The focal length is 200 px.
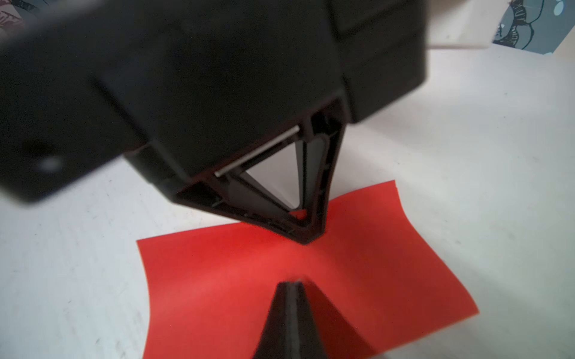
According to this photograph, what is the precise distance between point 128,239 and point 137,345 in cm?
5.3

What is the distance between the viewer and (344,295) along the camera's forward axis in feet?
0.324

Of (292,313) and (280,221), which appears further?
(280,221)

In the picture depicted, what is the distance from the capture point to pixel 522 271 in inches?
4.20

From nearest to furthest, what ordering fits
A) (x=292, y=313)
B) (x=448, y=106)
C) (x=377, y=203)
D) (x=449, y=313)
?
(x=292, y=313)
(x=449, y=313)
(x=377, y=203)
(x=448, y=106)

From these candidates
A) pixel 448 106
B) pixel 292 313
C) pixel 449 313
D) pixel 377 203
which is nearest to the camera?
pixel 292 313

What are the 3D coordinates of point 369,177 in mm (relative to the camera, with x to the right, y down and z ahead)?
(59, 0, 147)

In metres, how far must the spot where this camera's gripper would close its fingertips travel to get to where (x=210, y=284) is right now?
0.040

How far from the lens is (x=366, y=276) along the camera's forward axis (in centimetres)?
10.4

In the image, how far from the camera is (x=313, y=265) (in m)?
0.107

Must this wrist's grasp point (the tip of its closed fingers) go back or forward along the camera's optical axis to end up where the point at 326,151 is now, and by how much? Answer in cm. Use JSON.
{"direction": "back", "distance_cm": 2.1}

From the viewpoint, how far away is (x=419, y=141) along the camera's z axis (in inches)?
6.75

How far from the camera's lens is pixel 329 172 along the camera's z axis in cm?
8.6

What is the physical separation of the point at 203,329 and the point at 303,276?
5.0 centimetres

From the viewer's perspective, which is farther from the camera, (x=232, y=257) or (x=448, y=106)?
(x=448, y=106)

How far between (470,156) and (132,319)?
0.788 feet

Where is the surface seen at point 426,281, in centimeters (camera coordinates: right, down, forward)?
(7.0, 5.0, 10.2)

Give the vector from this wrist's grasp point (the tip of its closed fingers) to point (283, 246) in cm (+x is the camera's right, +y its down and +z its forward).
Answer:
(-0.3, -1.5, 1.7)

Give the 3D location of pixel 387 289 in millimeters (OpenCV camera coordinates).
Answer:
(49, 52, 100)

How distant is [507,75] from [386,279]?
317 mm

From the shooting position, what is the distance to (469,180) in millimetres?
145

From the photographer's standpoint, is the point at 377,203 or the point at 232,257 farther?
the point at 377,203

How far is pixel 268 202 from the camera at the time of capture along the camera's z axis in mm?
95

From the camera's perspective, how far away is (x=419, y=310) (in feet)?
0.311

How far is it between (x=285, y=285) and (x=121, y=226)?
0.351 feet

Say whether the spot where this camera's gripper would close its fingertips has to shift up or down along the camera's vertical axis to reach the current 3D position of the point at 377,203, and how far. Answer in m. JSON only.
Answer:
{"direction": "up", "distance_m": 0.035}

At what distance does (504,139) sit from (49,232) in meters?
0.339
